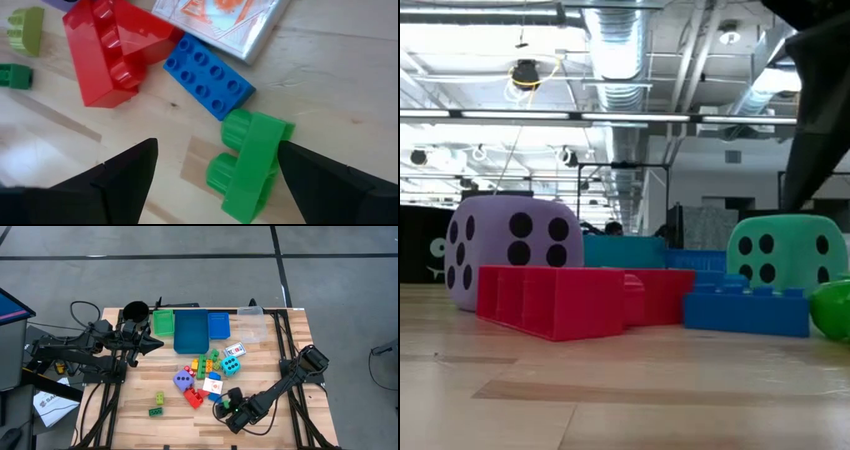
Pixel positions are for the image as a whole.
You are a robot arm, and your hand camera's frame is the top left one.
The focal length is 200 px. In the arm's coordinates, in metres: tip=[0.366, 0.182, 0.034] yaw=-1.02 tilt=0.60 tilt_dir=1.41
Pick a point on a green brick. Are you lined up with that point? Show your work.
Green brick: pixel (251, 163)
Going straight down, the gripper lands at: (231, 143)
Gap right in the image ≈ 0.013 m
Gap up in the image ≈ -0.011 m
Image right, in the arm's axes = (cos(yaw), sin(yaw)) = (cos(-1.02), sin(-1.02)) = (0.523, -0.852)
Image up, in the arm's axes = (-sin(yaw), cos(yaw)) = (0.852, 0.523)
Move = gap right × image right + gap up × image up = 0.013 × (0.523, -0.852) + (-0.011) × (0.852, 0.523) = (-0.003, -0.017) m
Goal = tip + move = (0.366, 0.182) + (-0.003, -0.017) = (0.363, 0.165) m
Distance to move = √((-0.003)² + (-0.017)²) = 0.017 m
Lined up (within 0.02 m)? 0.017 < 0.02, so yes
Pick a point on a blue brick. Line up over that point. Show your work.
Blue brick: pixel (208, 74)
Going straight down, the gripper lands at: (231, 143)
Gap right in the image ≈ -0.017 m
Gap up in the image ≈ 0.045 m
Image right, in the arm's axes = (cos(yaw), sin(yaw)) = (cos(-1.02), sin(-1.02)) = (0.523, -0.852)
Image up, in the arm's axes = (-sin(yaw), cos(yaw)) = (0.852, 0.523)
Move = gap right × image right + gap up × image up = -0.017 × (0.523, -0.852) + 0.045 × (0.852, 0.523) = (0.029, 0.038) m
Goal = tip + move = (0.366, 0.182) + (0.029, 0.038) = (0.395, 0.220) m
Distance to move = √(0.029² + 0.038²) = 0.048 m
Lined up before moving (within 0.02 m)? 0.048 ≥ 0.02, so no
